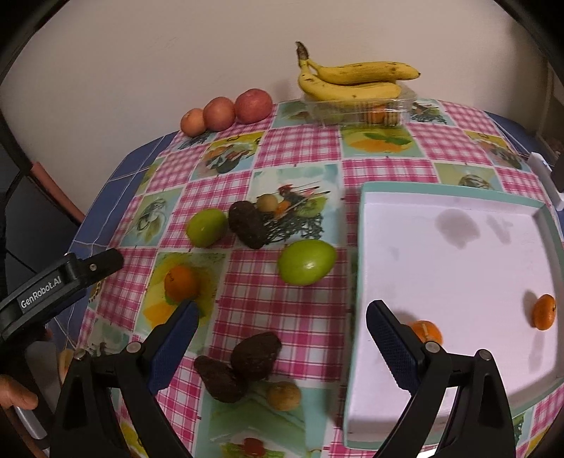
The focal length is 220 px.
(1) What's the distance to pixel x=294, y=417 from the camera position?
Solution: approximately 13.4 cm
(2) Which is farther out, pixel x=303, y=108 or pixel x=327, y=349?
Solution: pixel x=303, y=108
(3) Looking at this photo, what's the depth of pixel x=305, y=353?
Solution: approximately 16.4 cm
(4) Determine the distance from pixel x=127, y=236 to pixel x=294, y=417.
Solution: approximately 37.0 cm
(5) At what distance from the camera does pixel x=127, y=236 appear?
Solution: approximately 31.6 cm
(6) From this vantage point, how far off is pixel x=133, y=214?
Solution: approximately 34.8 cm
(7) How far is pixel x=293, y=202 from where the picture was taken?
Solution: approximately 25.2 cm
